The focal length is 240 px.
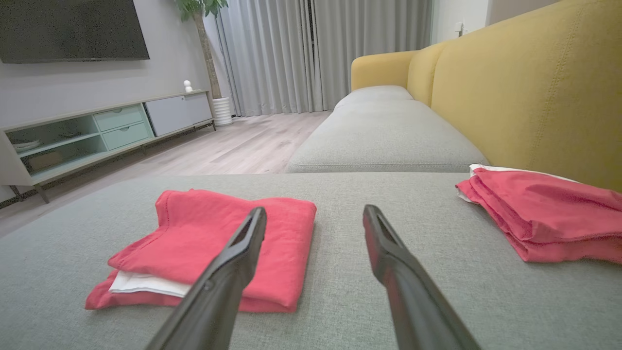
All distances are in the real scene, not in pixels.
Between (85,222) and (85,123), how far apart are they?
1919 millimetres

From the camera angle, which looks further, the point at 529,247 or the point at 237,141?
the point at 237,141

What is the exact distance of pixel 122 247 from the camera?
0.314m

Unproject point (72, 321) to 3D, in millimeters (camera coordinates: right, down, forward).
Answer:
(-238, 127, 225)

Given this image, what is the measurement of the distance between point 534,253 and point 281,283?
0.780 ft

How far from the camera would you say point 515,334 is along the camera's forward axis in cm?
17.2

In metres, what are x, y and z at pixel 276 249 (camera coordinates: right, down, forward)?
(-0.034, 0.053, 0.233)

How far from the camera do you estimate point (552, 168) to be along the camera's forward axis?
0.483 m

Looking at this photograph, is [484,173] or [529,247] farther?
[484,173]

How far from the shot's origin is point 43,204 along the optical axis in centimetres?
143.9

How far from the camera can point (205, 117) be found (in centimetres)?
289.6

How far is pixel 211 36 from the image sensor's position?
11.200ft

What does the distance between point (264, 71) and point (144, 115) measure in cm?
206.6

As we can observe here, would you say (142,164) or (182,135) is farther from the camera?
(182,135)

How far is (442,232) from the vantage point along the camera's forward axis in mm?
273

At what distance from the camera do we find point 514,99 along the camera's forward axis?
531mm

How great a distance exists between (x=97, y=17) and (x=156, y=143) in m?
1.189
